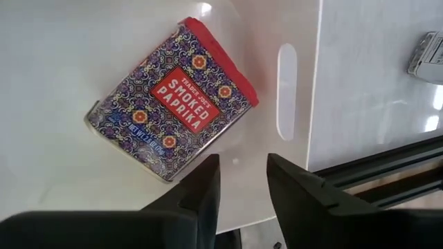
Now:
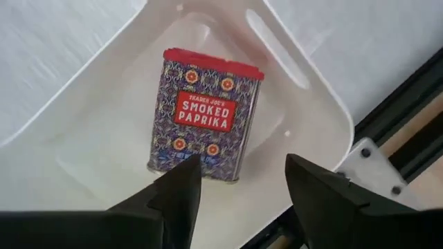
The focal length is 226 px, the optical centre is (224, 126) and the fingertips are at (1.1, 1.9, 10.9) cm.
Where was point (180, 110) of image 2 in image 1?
[163, 85]
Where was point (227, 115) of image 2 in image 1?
[204, 118]
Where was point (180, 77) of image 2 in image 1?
[188, 54]
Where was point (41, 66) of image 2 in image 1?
out of view
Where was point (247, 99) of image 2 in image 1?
[231, 116]
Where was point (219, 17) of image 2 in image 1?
[246, 20]
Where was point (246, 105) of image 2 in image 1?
[227, 120]
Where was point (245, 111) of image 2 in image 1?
[222, 124]
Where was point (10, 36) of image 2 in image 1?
out of view
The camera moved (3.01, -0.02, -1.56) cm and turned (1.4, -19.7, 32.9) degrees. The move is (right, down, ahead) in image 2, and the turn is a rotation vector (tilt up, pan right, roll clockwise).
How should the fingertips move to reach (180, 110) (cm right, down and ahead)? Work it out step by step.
Match in image 1: (163, 85)
Lens distortion: small
Corrected for the turn = (163, 85) rotated by (-1.4, 19.7, -32.9) degrees = (228, 109)
Disparity in x = 228 - 180 = 48 px
Pixels from centre = 228 - 224 = 4 px
Depth = (focal length * move right - pixels from centre * move ahead) / disparity = (226 * 3.01 - 4 * (-1.56)) / 48 = (680.26 - (-6.24)) / 48 = 686.5 / 48 = 14.3 cm
Right of the camera = (x - centre x) * depth / focal length = (180 - 224) * 14.3 / 226 = -2.8 cm
Down from the camera = (y - centre y) * depth / focal length = (110 - 126) * 14.3 / 226 = -1.0 cm
Offset = (right, down, depth) - fingertips = (-2.8, -1.0, 14.3) - (1.1, 1.9, 10.9) = (-3.9, -2.9, 3.4) cm
Would the fingertips close on that exact spot? no
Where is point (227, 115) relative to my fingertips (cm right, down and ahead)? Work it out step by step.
Match in image 1: (204, 118)
Lens distortion: small
Corrected for the turn = (204, 118) rotated by (-1.4, 19.7, -32.9) degrees = (279, 113)
Disparity in x = 279 - 227 = 52 px
Pixels from centre = 279 - 224 = 55 px
Depth = (focal length * move right - pixels from centre * move ahead) / disparity = (226 * 3.01 - 55 * (-1.56)) / 52 = (680.26 - (-85.8)) / 52 = 766.06 / 52 = 14.7 cm
Right of the camera = (x - centre x) * depth / focal length = (227 - 224) * 14.7 / 226 = 0.2 cm
Down from the camera = (y - centre y) * depth / focal length = (115 - 126) * 14.7 / 226 = -0.7 cm
Offset = (right, down, depth) - fingertips = (0.2, -0.7, 14.7) - (1.1, 1.9, 10.9) = (-0.9, -2.6, 3.8) cm
Would the fingertips close on that exact spot? no
